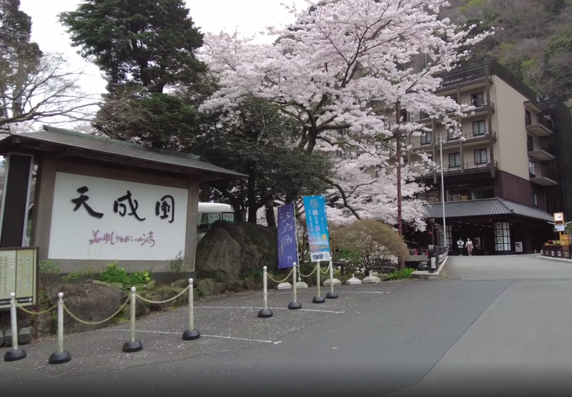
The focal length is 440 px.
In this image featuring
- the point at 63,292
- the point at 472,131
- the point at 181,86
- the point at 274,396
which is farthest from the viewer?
the point at 472,131

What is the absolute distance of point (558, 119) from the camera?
44.9m

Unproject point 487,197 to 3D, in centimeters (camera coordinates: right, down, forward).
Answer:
(1803, -13, 3897)

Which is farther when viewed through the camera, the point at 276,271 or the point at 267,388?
the point at 276,271

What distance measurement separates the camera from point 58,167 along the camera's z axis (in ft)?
33.8

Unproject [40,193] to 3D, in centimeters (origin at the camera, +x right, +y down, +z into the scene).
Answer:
(-559, -11, 994)

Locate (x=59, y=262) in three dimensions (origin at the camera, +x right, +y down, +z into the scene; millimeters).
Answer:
(-5156, 1466, 9945)

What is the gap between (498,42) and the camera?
185ft

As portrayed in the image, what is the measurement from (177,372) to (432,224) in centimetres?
1986

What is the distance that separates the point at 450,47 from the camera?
15992mm

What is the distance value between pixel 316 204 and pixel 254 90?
4.83 m

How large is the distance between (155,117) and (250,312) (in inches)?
260

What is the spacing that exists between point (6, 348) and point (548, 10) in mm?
66294

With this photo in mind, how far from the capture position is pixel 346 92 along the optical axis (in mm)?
15430

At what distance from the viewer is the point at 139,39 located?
46.3 feet

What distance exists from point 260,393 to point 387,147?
16.8 metres

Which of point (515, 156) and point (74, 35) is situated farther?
point (515, 156)

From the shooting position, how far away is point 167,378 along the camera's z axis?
560 centimetres

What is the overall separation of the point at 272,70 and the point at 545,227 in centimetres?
4026

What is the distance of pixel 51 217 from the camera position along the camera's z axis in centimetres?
996

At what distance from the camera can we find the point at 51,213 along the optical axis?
9.98 metres

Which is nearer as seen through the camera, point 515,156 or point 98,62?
point 98,62

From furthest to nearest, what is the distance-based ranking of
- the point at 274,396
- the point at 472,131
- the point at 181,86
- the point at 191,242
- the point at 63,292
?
the point at 472,131 → the point at 181,86 → the point at 191,242 → the point at 63,292 → the point at 274,396
